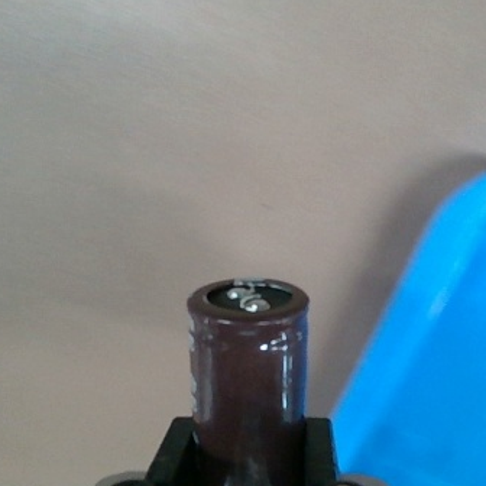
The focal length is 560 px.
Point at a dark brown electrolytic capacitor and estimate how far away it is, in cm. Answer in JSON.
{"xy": [249, 320], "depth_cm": 12.6}
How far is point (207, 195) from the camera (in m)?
0.250
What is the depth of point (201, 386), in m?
0.134
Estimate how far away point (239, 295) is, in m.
0.141
